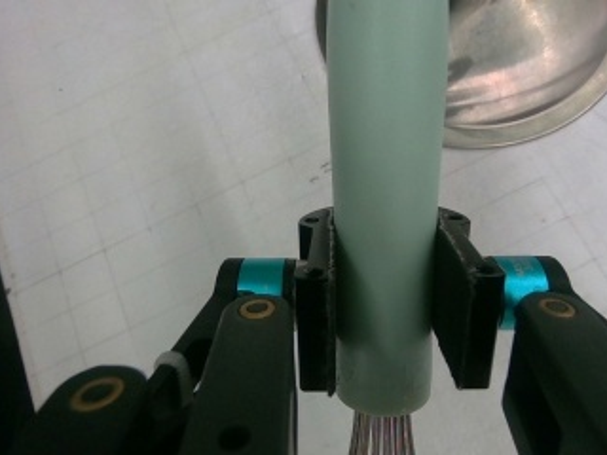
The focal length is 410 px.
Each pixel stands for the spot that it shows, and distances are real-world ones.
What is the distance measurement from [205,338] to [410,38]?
6.4 centimetres

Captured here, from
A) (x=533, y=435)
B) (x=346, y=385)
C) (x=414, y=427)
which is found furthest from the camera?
(x=414, y=427)

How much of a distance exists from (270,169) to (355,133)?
111 mm

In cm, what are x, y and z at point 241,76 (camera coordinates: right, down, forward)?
(-2.9, -7.3, 20.2)

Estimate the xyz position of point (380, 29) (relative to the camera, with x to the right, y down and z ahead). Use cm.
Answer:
(1.4, -3.5, 7.1)

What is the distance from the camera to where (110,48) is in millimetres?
221

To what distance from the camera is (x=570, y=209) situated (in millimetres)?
162

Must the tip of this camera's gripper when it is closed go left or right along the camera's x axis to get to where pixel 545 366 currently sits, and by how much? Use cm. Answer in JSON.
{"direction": "right", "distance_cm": 1.7}

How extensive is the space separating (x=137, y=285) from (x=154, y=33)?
5.09 inches

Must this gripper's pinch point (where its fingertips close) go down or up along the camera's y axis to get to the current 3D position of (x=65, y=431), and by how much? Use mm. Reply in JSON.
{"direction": "down", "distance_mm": 17}

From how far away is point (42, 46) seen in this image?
231 millimetres

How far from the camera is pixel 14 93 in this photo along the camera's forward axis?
22.7 centimetres

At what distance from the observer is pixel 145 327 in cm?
18.4

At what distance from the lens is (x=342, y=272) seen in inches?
3.62

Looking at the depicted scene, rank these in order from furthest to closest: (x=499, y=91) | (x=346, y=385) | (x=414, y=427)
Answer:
1. (x=499, y=91)
2. (x=414, y=427)
3. (x=346, y=385)

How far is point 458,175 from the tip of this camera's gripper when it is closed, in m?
0.084

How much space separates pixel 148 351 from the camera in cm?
18.0

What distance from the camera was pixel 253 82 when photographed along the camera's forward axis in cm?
20.0

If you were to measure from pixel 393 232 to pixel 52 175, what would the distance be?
192 millimetres

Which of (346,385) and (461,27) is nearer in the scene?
(346,385)

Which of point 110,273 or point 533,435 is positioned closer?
point 533,435

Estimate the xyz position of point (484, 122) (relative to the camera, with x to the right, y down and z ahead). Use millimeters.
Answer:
(80, -46, 175)

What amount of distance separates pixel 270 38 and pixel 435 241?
0.155 m

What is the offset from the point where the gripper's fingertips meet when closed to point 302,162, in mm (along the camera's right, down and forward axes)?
(-18, -36, 74)

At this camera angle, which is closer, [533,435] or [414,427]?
[533,435]

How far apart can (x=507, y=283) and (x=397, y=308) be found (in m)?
0.023

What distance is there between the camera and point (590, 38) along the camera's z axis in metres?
0.172
